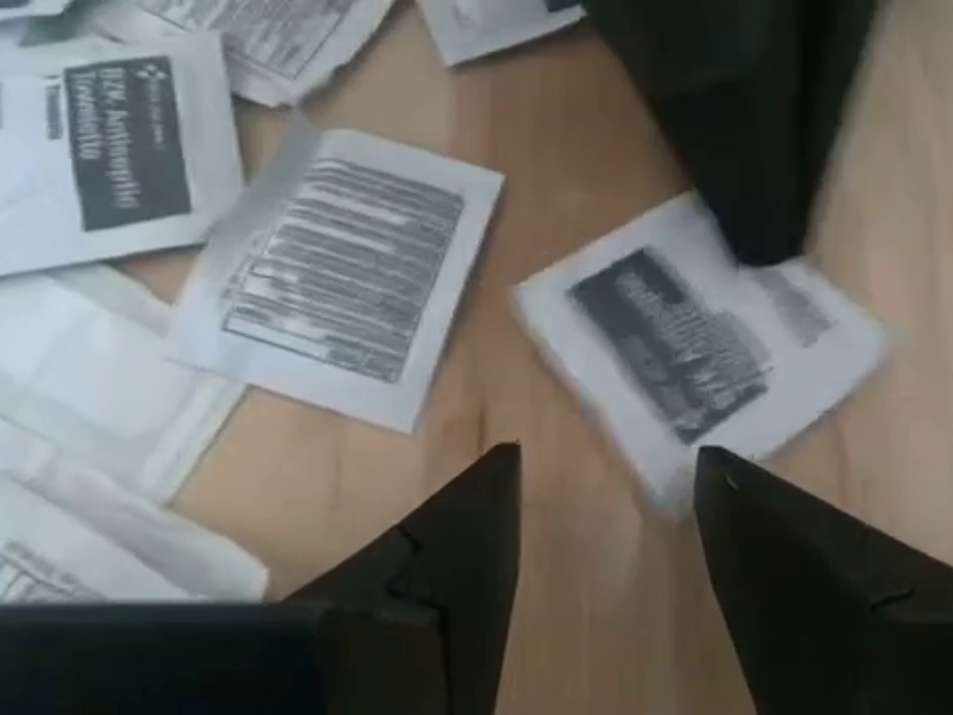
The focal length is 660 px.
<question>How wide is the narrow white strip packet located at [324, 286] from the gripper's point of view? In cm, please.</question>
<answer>4.8</answer>
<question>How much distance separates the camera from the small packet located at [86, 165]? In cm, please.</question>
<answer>12.6</answer>
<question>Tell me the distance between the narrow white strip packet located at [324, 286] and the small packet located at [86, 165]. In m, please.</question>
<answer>0.055</answer>
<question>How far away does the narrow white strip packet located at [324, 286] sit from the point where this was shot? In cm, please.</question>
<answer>12.1</answer>
